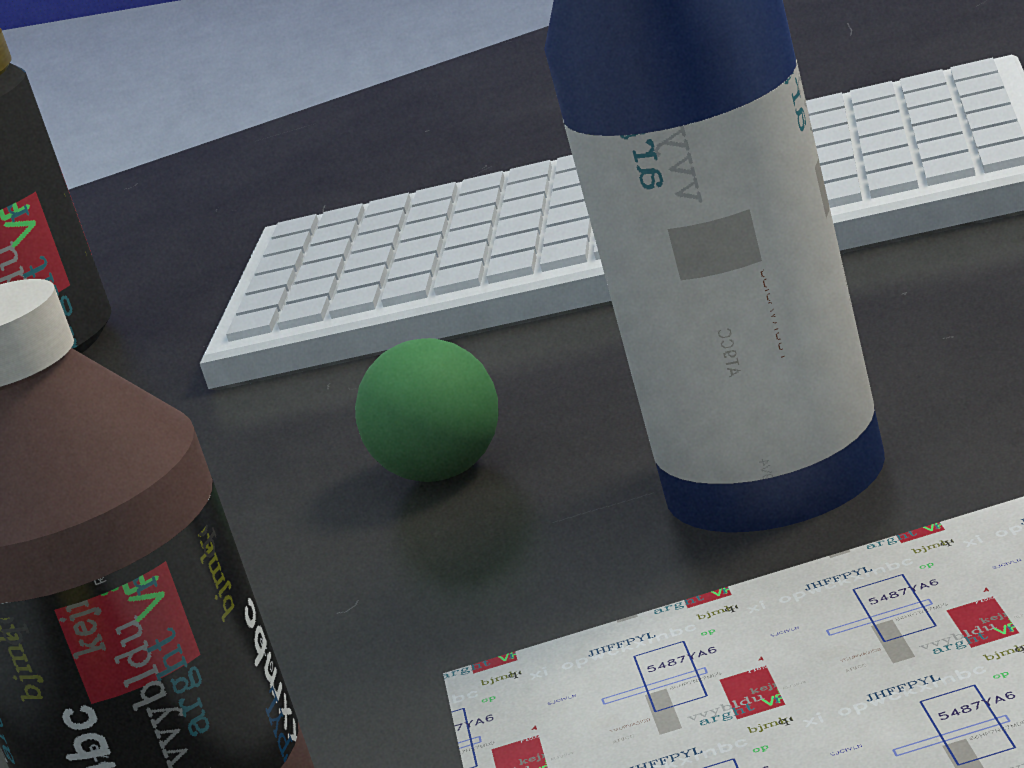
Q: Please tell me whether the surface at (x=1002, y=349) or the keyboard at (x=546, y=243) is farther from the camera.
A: The keyboard at (x=546, y=243).
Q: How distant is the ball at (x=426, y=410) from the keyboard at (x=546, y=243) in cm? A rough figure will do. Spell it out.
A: Fifteen centimetres.
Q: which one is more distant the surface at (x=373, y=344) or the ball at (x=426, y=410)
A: The surface at (x=373, y=344).
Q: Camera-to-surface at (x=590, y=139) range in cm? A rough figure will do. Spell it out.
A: Fifty-eight centimetres.
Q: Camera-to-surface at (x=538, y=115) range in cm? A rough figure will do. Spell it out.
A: One hundred one centimetres.
